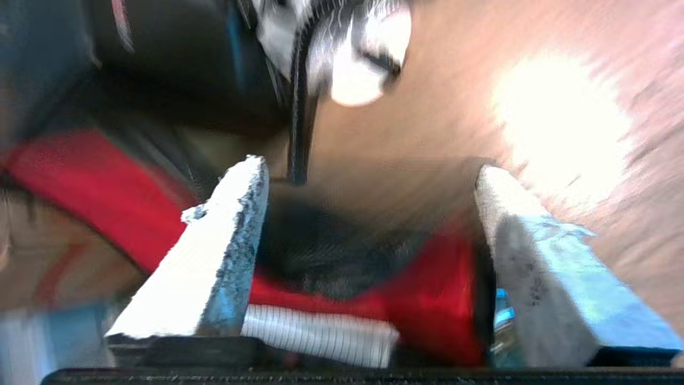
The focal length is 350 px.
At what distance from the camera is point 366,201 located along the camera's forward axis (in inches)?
16.19

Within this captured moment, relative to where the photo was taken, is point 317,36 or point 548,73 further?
point 317,36

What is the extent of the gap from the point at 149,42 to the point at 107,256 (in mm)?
325

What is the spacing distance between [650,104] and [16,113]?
0.546 m

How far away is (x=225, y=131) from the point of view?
40.4cm

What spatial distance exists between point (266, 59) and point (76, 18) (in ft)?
0.657

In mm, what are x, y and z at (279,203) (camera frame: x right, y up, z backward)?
(-89, -12, -481)

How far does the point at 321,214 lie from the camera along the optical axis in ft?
1.455

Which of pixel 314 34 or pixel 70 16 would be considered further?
pixel 314 34

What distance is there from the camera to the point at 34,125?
0.299 metres

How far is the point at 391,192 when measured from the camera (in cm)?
39.5

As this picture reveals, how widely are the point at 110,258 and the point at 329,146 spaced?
35.5 cm

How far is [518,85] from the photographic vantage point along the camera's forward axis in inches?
13.08

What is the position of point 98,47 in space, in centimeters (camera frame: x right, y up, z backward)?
(-19.0, 11.5, -26.5)

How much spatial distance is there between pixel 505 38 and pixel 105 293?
742 millimetres

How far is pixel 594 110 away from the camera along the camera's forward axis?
300 mm

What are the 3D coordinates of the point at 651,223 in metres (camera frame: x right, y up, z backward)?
(0.247, -0.022, -0.275)

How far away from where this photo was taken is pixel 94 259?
1.537ft

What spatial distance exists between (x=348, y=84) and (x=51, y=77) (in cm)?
28.9

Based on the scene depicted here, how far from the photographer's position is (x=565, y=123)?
0.310 metres
